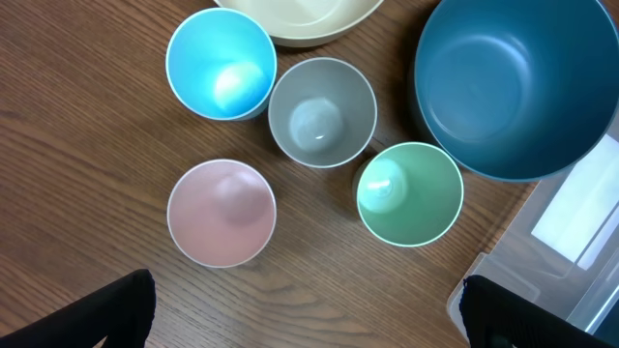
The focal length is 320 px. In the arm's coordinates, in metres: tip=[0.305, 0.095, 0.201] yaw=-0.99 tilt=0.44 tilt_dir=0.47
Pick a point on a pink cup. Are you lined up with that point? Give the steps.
Pink cup: pixel (222, 211)
Going straight down, the gripper lands at: (298, 205)
Error right in the picture ≈ -0.072 m
Error up in the picture ≈ -0.006 m
Picture right, in the arm's axes = (cos(yaw), sin(yaw)) = (cos(-0.99), sin(-0.99)) = (0.549, -0.836)
Picture up, in the arm's axes = (-sin(yaw), cos(yaw)) = (0.836, 0.549)
Move = error right · picture right + error up · picture up = -0.072 · (0.549, -0.836) + (-0.006) · (0.836, 0.549) = (-0.045, 0.057) m
Goal = tip + move = (0.305, 0.095) + (-0.045, 0.057) = (0.260, 0.152) m
Distance to move = √((-0.045)² + 0.057²) = 0.073 m
Lined up (within 0.02 m)? 0.073 ≥ 0.02, so no
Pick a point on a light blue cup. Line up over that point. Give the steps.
Light blue cup: pixel (220, 57)
Going straight down, the gripper lands at: (298, 205)
Error right in the picture ≈ -0.072 m
Error up in the picture ≈ 0.133 m
Picture right, in the arm's axes = (cos(yaw), sin(yaw)) = (cos(-0.99), sin(-0.99)) = (0.549, -0.836)
Picture up, in the arm's axes = (-sin(yaw), cos(yaw)) = (0.836, 0.549)
Move = error right · picture right + error up · picture up = -0.072 · (0.549, -0.836) + 0.133 · (0.836, 0.549) = (0.072, 0.133) m
Goal = tip + move = (0.305, 0.095) + (0.072, 0.133) = (0.377, 0.228) m
Distance to move = √(0.072² + 0.133²) = 0.151 m
Lined up to begin with (within 0.02 m)? 0.151 ≥ 0.02, so no
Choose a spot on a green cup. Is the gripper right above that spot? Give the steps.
Green cup: pixel (409, 187)
Going straight down, the gripper lands at: (298, 205)
Error right in the picture ≈ 0.107 m
Error up in the picture ≈ 0.019 m
Picture right, in the arm's axes = (cos(yaw), sin(yaw)) = (cos(-0.99), sin(-0.99)) = (0.549, -0.836)
Picture up, in the arm's axes = (-sin(yaw), cos(yaw)) = (0.836, 0.549)
Move = error right · picture right + error up · picture up = 0.107 · (0.549, -0.836) + 0.019 · (0.836, 0.549) = (0.075, -0.079) m
Goal = tip + move = (0.305, 0.095) + (0.075, -0.079) = (0.380, 0.016) m
Distance to move = √(0.075² + (-0.079)²) = 0.109 m
Lined up (within 0.02 m)? 0.109 ≥ 0.02, so no
